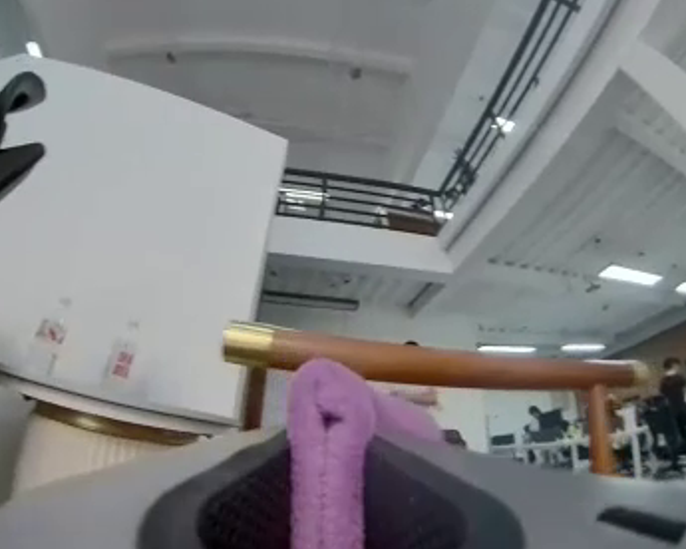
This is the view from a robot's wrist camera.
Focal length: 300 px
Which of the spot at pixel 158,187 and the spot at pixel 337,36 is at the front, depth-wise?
spot at pixel 158,187
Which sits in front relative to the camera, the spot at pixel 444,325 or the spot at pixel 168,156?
spot at pixel 168,156
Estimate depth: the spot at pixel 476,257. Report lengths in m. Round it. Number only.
2.8
